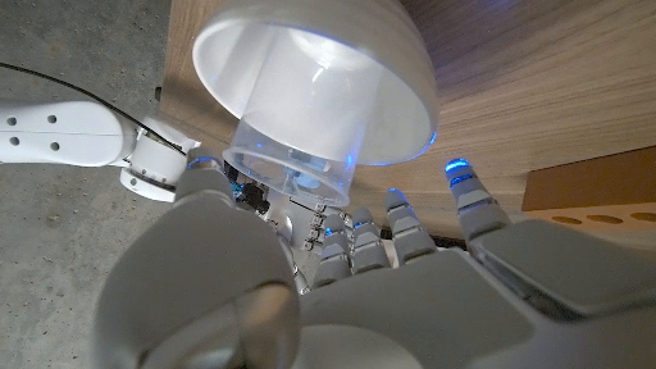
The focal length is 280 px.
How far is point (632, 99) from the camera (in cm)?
16.4
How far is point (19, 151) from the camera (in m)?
0.331
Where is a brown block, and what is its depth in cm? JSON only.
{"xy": [632, 190], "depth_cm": 19.5}
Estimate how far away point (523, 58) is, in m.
0.163
